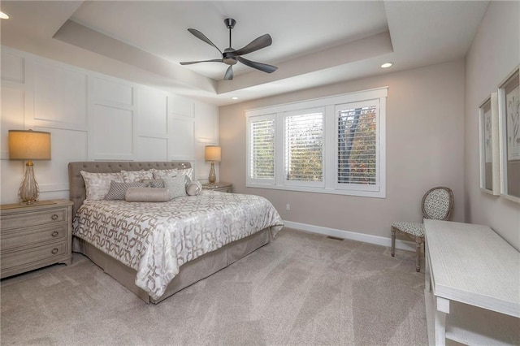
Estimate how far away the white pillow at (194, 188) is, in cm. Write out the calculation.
Edges: (185, 188), (202, 188)
True size ≈ 26.3 cm
Apparent size = 202 − 185 = 17 px
Focal length ≈ 230 px
Depth = focal length × true size / apparent size = 230 × 26.3 / 17 = 355.8 cm
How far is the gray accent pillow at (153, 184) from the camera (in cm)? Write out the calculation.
Edges: (142, 182), (163, 182)
True size ≈ 32.0 cm
Apparent size = 163 − 142 = 21 px
Depth = focal length × true size / apparent size = 230 × 32.0 / 21 = 350.5 cm
